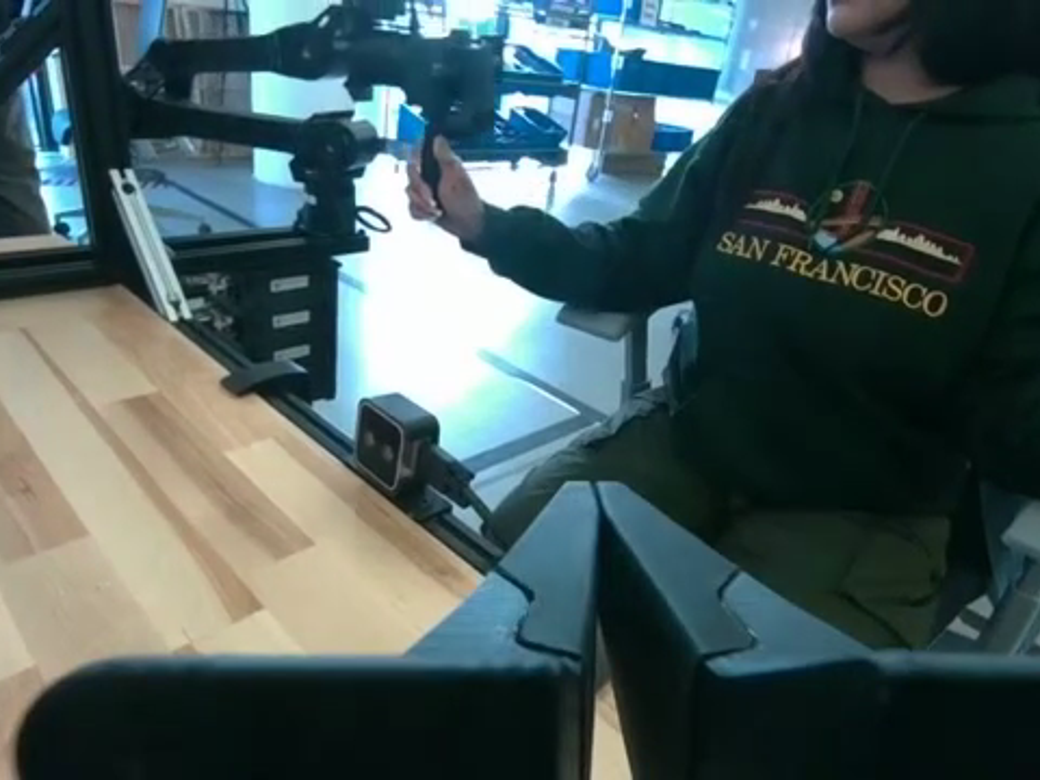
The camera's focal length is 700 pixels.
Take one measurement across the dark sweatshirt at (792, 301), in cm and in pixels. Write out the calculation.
Actual span ≈ 46.2 cm
Edge pixels: (776, 85), (809, 508)
Span in the image = √((809 - 776)² + (508 - 85)²) = 424 px
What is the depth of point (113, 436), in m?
0.457
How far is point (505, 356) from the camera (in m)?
2.809
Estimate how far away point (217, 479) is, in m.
0.430
